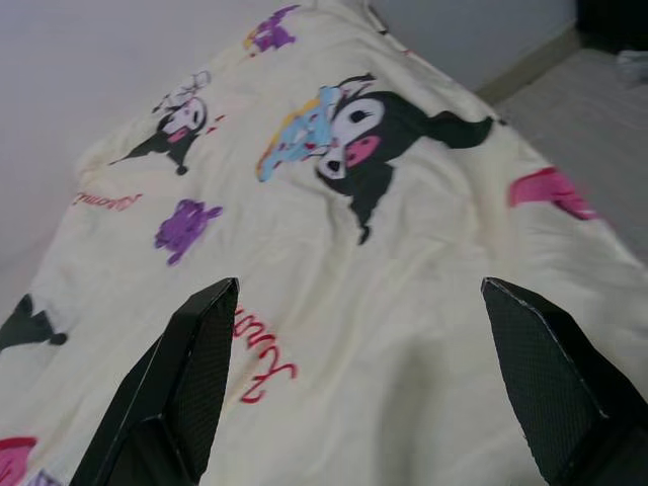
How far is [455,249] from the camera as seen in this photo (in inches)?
9.81

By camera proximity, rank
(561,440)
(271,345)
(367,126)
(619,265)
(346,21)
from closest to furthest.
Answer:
(561,440) → (619,265) → (271,345) → (367,126) → (346,21)

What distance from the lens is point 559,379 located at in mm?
77

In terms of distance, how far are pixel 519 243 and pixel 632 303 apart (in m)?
0.06

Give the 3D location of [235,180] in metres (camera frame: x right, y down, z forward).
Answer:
(-0.112, -0.074, 0.533)

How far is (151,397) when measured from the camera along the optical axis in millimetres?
68

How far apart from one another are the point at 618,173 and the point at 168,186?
811 mm

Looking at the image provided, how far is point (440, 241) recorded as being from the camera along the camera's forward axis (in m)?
0.26

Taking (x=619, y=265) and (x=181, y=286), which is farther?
(x=181, y=286)

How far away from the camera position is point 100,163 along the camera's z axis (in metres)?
0.81

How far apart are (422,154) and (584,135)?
28.50 inches

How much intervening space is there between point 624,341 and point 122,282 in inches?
19.63

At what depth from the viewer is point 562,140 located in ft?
2.77

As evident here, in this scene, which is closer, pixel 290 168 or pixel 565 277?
pixel 565 277

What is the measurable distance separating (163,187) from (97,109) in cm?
32.3

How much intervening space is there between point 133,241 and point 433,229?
456 millimetres

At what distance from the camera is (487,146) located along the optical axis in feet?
0.92

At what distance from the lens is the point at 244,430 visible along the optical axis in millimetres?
262

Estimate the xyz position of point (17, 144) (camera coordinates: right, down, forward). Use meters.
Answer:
(-0.611, -0.188, 0.827)

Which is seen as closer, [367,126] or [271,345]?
[271,345]

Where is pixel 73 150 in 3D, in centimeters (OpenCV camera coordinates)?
(-51.7, -18.2, 85.4)

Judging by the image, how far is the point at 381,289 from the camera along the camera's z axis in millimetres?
247

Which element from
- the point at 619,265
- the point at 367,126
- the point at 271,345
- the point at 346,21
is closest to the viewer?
the point at 619,265
